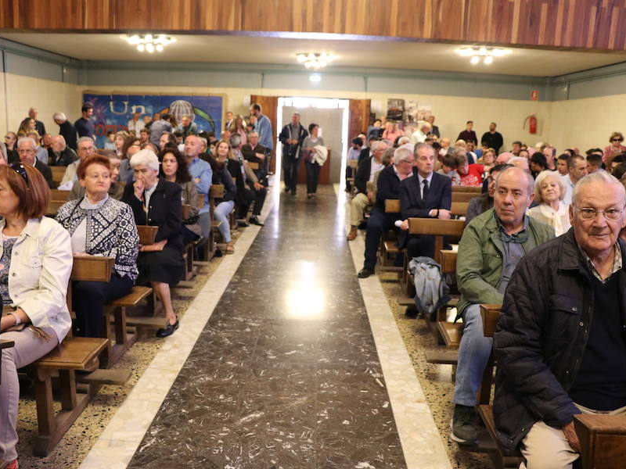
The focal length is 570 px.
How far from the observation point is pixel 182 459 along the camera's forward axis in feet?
8.16

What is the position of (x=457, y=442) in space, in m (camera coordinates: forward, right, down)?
(2.64, 0.66, 0.96)

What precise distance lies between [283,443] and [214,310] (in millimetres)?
1946

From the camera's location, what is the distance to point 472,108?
15.6 metres

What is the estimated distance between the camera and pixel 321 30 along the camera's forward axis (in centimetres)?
593

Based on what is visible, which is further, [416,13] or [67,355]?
[416,13]

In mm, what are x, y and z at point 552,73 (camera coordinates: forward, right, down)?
(14566, 6070, -4091)

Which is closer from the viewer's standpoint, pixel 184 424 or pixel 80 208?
pixel 184 424

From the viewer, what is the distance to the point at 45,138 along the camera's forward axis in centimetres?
885

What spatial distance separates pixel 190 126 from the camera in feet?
36.5

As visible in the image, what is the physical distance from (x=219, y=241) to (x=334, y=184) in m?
8.28

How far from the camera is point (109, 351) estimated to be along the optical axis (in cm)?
329

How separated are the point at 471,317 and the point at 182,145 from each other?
515 centimetres

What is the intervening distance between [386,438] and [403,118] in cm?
1358

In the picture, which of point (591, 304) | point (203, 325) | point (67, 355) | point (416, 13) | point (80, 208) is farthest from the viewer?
point (416, 13)

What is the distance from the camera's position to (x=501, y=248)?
284 cm

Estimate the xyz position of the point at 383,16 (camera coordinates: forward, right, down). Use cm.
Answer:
(590, 72, -224)

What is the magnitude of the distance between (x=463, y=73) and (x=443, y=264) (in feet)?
43.9

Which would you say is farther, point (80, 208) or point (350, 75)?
point (350, 75)

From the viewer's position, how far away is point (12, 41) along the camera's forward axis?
1217cm

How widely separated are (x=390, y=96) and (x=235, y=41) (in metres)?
5.37

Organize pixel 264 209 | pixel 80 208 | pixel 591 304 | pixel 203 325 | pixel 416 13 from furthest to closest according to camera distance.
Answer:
1. pixel 264 209
2. pixel 416 13
3. pixel 203 325
4. pixel 80 208
5. pixel 591 304

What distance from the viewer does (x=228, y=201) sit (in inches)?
265
